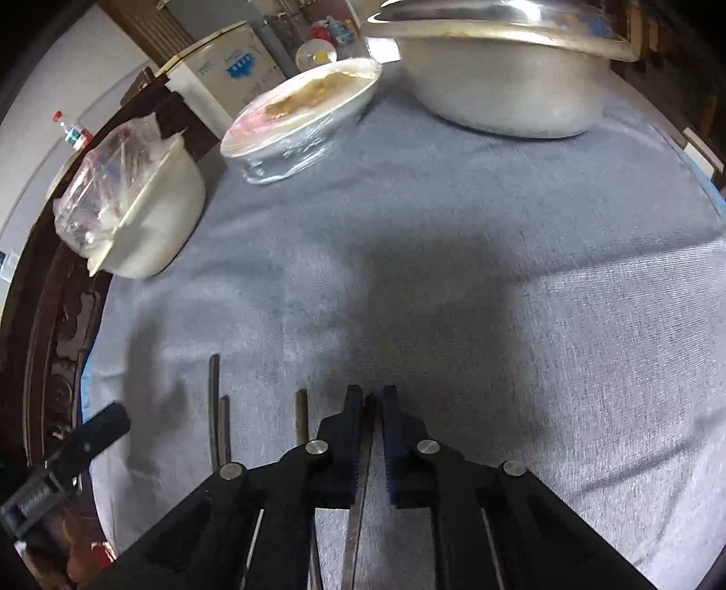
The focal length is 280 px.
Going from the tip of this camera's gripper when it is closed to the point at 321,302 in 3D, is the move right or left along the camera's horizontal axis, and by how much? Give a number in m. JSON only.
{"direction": "left", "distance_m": 0.026}

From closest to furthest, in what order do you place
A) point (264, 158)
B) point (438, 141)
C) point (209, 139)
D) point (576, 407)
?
point (576, 407), point (438, 141), point (264, 158), point (209, 139)

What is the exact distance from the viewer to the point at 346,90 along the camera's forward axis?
201 mm

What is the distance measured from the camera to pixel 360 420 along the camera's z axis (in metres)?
0.10

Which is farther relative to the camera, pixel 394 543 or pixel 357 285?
pixel 357 285

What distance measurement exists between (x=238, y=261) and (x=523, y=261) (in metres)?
0.18

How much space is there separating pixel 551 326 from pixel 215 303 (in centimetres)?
20.8

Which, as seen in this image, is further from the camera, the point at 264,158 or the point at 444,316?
the point at 264,158

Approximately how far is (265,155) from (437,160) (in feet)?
0.46

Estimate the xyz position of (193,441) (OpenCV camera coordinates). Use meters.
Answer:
(-0.118, 0.082, 0.149)

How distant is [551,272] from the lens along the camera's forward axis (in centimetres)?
11.3

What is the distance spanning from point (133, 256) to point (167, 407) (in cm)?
14.1

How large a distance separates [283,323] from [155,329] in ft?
0.53

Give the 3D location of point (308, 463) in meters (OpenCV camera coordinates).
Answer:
(-0.017, 0.042, 0.073)

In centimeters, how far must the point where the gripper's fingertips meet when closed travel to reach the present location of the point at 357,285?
5.7

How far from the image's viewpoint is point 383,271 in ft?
0.47

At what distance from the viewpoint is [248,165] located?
0.679ft

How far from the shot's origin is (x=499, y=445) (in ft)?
0.32

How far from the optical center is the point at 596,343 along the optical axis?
95 millimetres

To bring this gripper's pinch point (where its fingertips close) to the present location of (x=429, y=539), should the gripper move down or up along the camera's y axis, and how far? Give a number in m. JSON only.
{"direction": "down", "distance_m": 0.062}

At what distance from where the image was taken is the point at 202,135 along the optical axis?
50.4 cm

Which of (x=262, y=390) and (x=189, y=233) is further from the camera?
(x=189, y=233)

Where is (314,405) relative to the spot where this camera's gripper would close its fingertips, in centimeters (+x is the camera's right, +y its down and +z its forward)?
(-2.7, 0.6, 0.1)

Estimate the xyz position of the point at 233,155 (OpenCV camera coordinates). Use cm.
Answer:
(-12.7, -15.6, 20.9)

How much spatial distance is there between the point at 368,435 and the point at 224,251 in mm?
178

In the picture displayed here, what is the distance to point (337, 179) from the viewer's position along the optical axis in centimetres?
18.2

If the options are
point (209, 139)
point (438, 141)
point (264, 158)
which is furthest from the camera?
point (209, 139)
